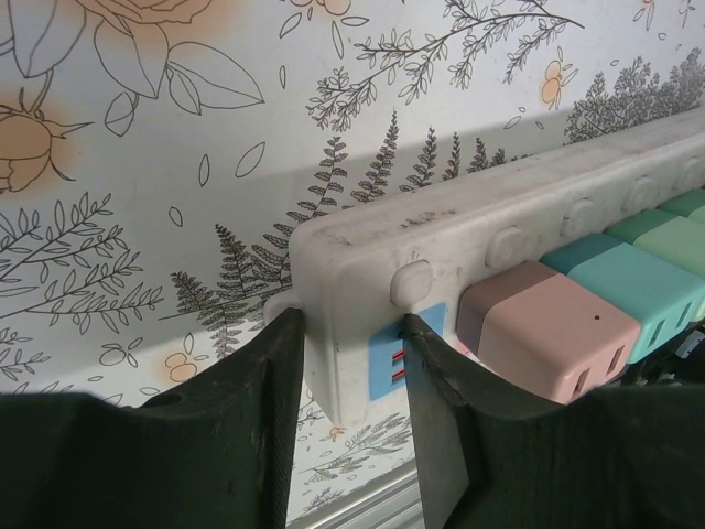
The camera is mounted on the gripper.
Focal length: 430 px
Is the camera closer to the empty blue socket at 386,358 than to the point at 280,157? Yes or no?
no
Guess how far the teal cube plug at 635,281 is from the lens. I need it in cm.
16.2 centimeters.
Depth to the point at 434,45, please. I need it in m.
Depth: 0.139 meters.
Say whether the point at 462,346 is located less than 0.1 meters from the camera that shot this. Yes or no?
no
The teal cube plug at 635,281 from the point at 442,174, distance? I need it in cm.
It's about 8.4 centimeters.
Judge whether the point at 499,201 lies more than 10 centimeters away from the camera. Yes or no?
yes
